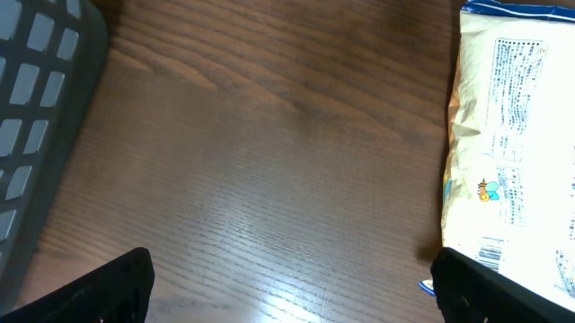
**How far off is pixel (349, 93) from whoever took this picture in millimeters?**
239

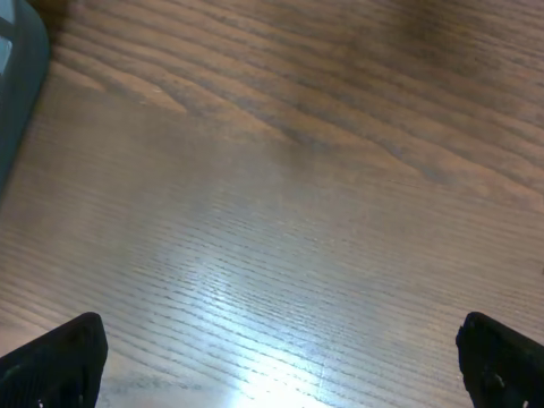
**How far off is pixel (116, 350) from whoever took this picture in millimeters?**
265

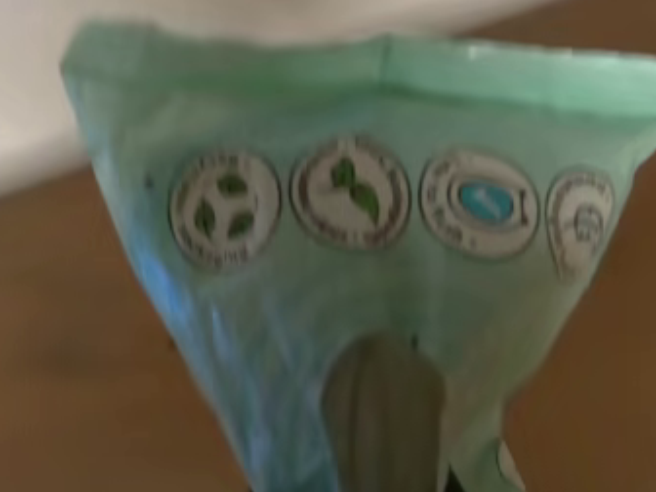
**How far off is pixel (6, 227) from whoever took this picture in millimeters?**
310

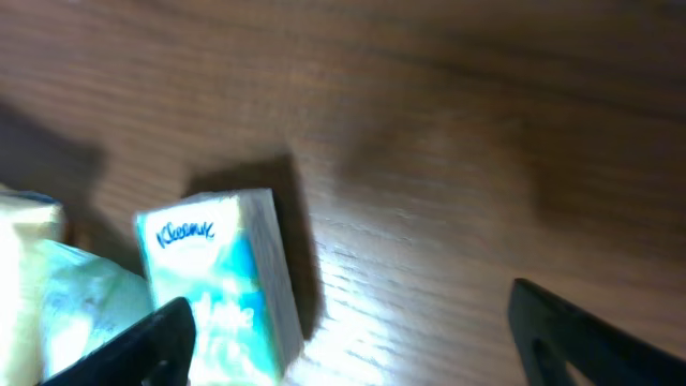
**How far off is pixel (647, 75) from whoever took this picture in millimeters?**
106

